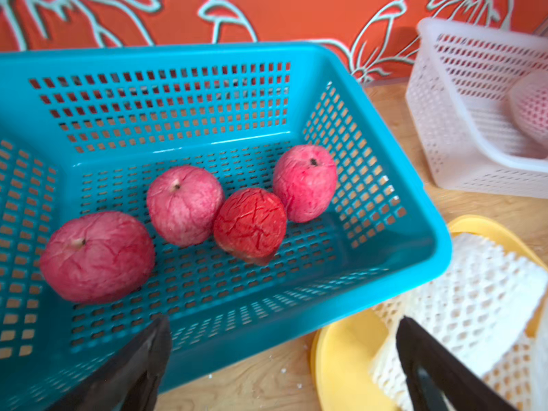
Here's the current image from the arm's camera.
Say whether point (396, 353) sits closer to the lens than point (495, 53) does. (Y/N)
Y
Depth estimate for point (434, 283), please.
approx. 17.1cm
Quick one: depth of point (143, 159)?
approx. 28.7cm
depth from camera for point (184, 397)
approx. 19.7cm
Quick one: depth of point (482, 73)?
approx. 37.2cm
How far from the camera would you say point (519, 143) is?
approx. 37.8cm
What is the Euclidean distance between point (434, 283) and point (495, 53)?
approx. 41.1cm
